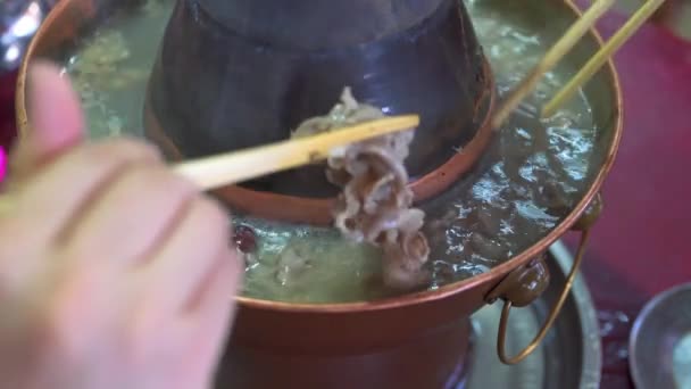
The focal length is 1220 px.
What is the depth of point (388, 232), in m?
0.676
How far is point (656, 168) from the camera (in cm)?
114.3
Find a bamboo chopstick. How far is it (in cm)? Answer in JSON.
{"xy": [284, 154], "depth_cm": 55.3}
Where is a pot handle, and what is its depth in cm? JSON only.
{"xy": [535, 289], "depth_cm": 77.1}
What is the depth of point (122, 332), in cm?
47.2
